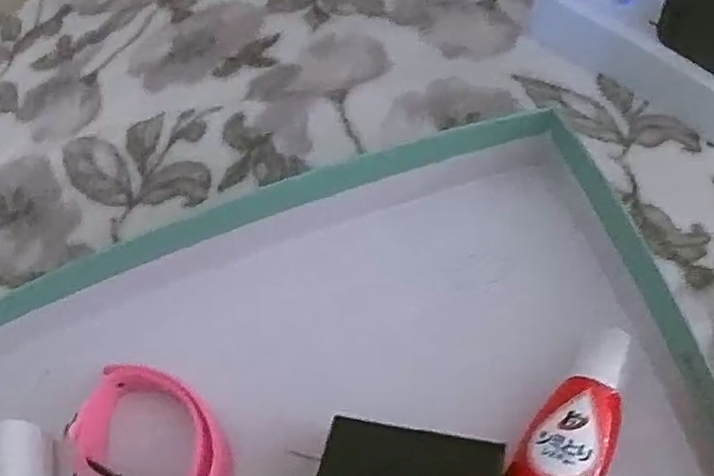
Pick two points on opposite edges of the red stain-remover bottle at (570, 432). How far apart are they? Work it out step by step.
Actual span: about 2.6 cm
Opposite edges: (537, 416), (613, 453)
Span in the image = sqrt((613 - 537)^2 + (453 - 416)^2) = 85 px
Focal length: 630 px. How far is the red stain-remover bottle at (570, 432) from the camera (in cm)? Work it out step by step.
Distance = focal length * actual span / span in the image = 630 * 2.6 / 85 = 19.3 cm
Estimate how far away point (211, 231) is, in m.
0.21
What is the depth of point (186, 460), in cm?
19.8
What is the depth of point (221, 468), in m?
0.19
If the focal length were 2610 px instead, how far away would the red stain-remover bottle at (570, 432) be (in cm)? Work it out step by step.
Distance = focal length * actual span / span in the image = 2610 * 2.6 / 85 = 79.8 cm
